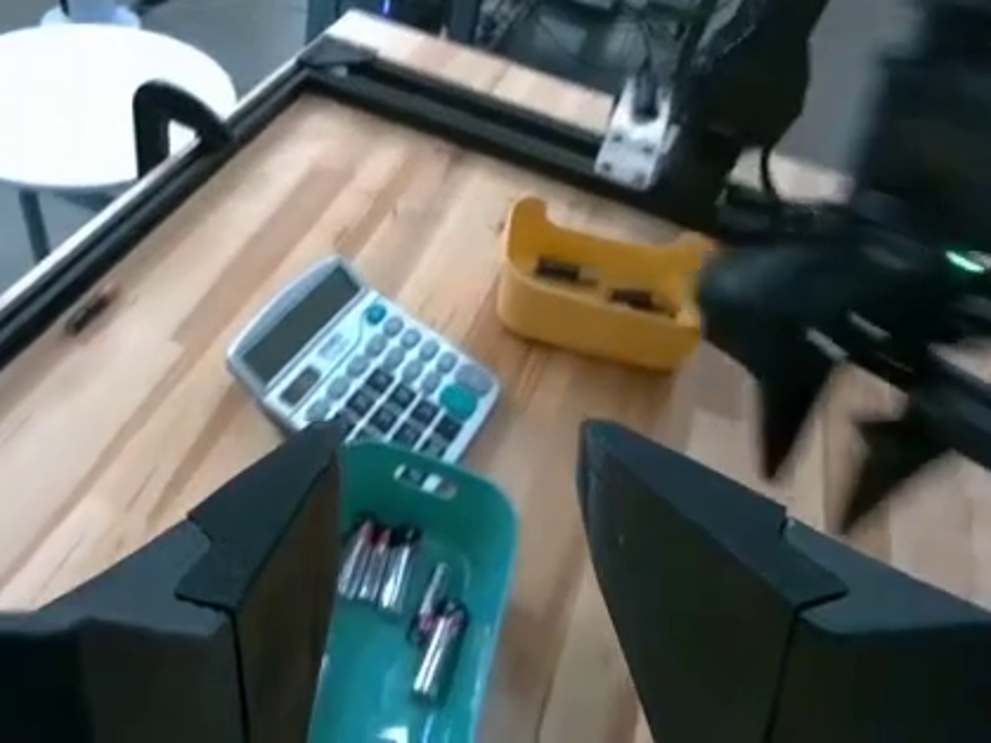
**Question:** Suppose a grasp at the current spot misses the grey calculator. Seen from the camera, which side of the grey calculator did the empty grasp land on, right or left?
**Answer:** right

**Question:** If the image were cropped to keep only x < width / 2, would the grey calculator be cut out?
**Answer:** no

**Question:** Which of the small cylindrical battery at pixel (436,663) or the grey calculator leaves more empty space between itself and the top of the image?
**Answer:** the small cylindrical battery

